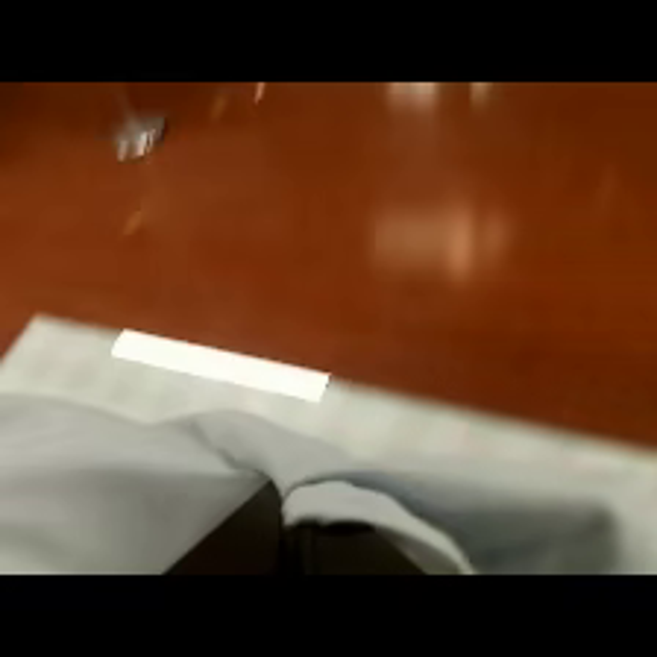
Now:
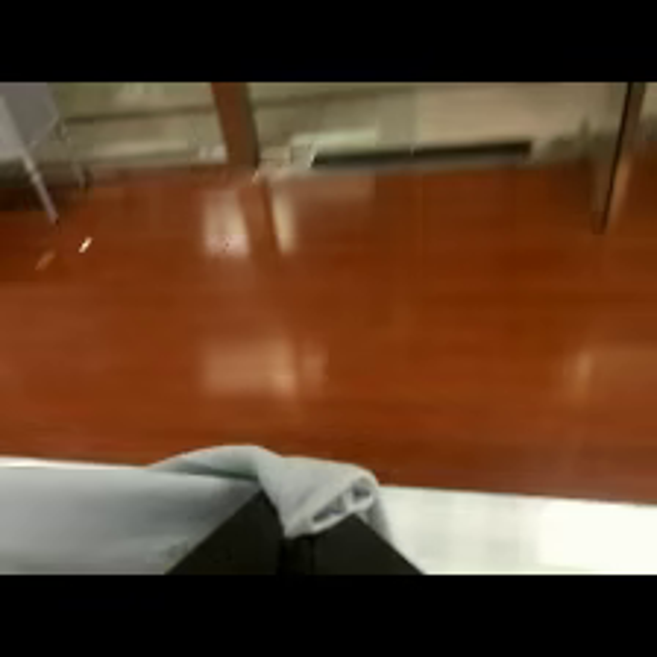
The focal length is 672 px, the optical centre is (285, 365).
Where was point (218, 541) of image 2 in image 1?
on the gripper
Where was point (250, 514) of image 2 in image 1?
on the gripper
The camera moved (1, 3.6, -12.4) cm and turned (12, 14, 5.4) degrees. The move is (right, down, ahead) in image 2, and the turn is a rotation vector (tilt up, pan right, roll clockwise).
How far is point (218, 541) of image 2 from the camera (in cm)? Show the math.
In image 1: it moves with the camera, so can't triangulate
Estimated depth ≈ 14.7 cm
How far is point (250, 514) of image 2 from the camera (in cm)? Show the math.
In image 1: it moves with the camera, so can't triangulate
Estimated depth ≈ 16.2 cm
